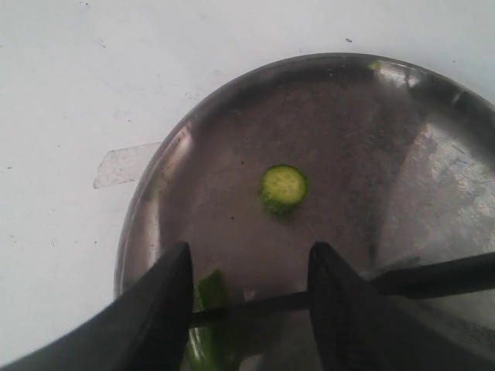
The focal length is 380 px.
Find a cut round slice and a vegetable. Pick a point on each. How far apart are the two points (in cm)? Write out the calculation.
Cut round slice: pixel (283, 187), depth ≈ 19.8 cm
Vegetable: pixel (207, 345), depth ≈ 17.6 cm
Gap in the image plane ≈ 8.0 cm
Depth gap = 19.8 - 17.6 = 2.2 cm
Total distance = sqrt(gap in the image plane^2 + depth gap^2) = sqrt(8.0^2 + 2.2^2) = 8.3 cm
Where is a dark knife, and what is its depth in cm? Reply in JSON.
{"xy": [271, 307], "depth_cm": 18.7}
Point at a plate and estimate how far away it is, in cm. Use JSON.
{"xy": [402, 178], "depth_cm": 22.6}
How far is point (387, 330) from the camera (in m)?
0.07
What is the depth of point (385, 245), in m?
0.21
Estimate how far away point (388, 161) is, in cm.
22.9
